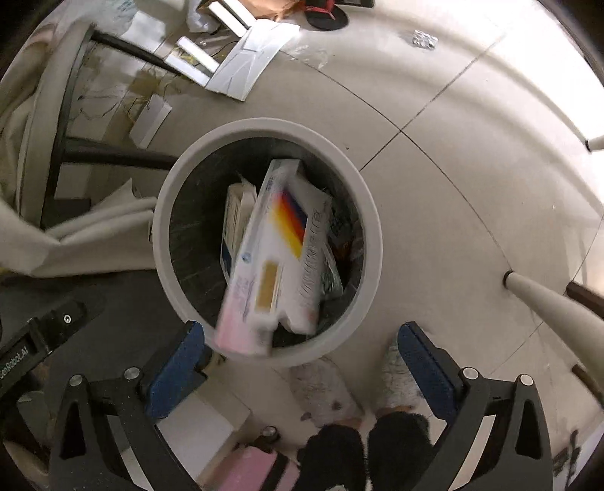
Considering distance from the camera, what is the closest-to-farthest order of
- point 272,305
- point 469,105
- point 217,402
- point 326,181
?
1. point 272,305
2. point 326,181
3. point 469,105
4. point 217,402

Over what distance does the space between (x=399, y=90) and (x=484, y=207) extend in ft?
0.953

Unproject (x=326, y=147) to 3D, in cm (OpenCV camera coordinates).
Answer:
(2.2, -8.7, 17.1)

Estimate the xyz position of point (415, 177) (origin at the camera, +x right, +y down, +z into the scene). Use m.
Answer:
(0.218, -0.149, 0.382)

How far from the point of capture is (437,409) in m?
0.063

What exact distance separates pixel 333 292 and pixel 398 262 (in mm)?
227

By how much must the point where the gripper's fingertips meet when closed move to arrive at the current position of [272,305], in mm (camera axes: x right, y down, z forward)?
(-25, 7, 73)

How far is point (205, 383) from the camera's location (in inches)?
22.72

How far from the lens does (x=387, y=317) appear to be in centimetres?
44.2

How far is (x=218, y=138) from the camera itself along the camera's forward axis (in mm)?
195

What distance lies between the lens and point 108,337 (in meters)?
0.326

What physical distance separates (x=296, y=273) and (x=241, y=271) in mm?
54

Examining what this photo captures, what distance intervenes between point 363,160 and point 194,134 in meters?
0.419

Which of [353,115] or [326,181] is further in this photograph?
[353,115]

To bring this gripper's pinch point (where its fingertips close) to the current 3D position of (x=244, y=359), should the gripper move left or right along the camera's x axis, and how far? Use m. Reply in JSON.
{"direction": "left", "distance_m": 0.059}

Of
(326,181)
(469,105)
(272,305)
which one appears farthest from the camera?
(469,105)

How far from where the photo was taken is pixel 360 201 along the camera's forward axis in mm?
175

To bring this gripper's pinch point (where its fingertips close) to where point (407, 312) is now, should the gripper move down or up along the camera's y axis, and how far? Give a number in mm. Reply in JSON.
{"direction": "down", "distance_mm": 76}

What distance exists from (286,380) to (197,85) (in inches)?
32.50

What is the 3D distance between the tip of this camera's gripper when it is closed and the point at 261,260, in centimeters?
9.0

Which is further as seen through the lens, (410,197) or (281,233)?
(410,197)

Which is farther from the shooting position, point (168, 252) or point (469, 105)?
point (469, 105)

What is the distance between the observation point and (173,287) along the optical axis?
0.806 feet

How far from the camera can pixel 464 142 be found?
33.6 centimetres

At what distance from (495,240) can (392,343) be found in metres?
0.312

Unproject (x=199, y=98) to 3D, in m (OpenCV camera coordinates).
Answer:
(-0.264, -0.420, 0.471)

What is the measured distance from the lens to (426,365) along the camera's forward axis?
0.250 ft
